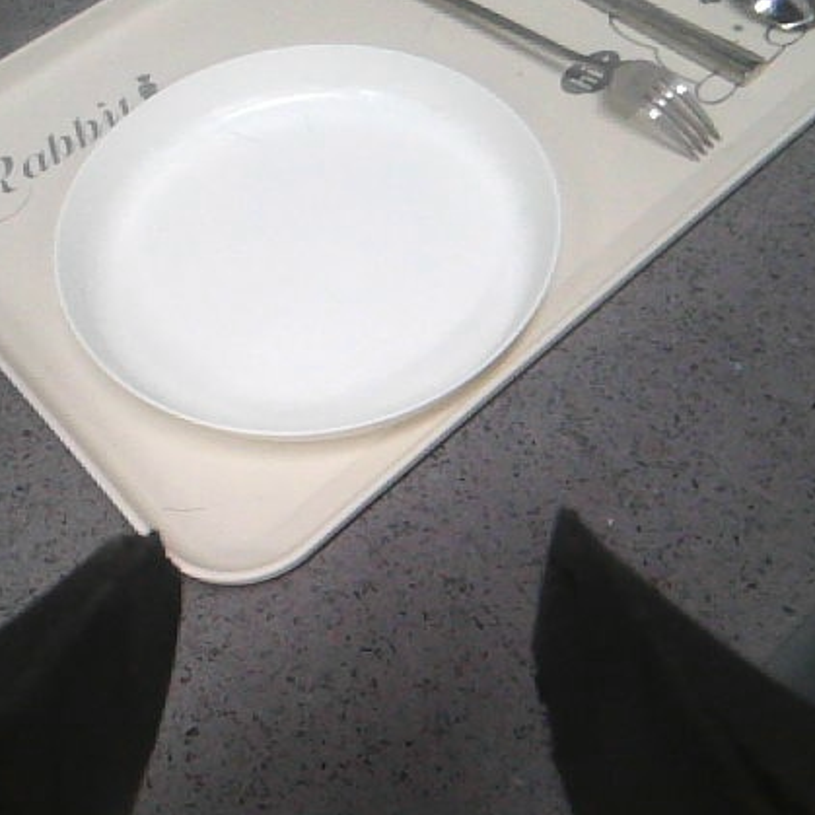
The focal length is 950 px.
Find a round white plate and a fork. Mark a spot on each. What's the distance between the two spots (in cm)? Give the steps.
Round white plate: at (306, 242), depth ≈ 36.3 cm
Fork: at (648, 92), depth ≈ 39.1 cm
Offset across the image ≈ 15.3 cm
Depth offset = 39.1 − 36.3 = 2.8 cm
Straight-line distance = √(offset across the image² + depth offset²) = √(15.3² + 2.8²) = 15.6 cm
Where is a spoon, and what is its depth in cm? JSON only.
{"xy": [798, 4], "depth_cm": 40.8}
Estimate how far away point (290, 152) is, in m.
0.388
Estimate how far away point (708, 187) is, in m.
0.364
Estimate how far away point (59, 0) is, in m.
0.463
